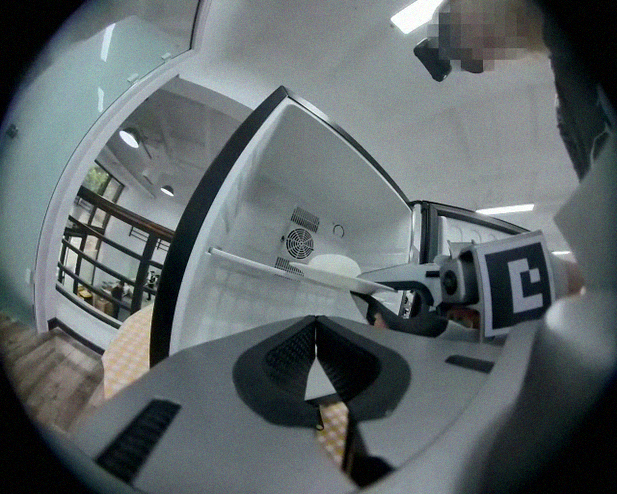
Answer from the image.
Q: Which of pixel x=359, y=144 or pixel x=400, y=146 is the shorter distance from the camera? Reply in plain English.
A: It's pixel x=359, y=144.
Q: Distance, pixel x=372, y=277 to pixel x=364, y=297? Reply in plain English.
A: About 2.8 centimeters.
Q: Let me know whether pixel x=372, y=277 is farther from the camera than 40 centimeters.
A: no
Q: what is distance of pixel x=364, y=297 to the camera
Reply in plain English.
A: Around 16.6 centimeters.
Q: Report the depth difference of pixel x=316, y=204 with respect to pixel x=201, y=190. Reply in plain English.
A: 30.2 centimeters farther.
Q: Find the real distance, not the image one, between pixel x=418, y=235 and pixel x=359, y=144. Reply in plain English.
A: About 25.3 centimeters apart.
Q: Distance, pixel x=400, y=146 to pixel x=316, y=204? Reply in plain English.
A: I'd say 287.6 centimeters.
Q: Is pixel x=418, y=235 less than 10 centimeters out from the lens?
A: no
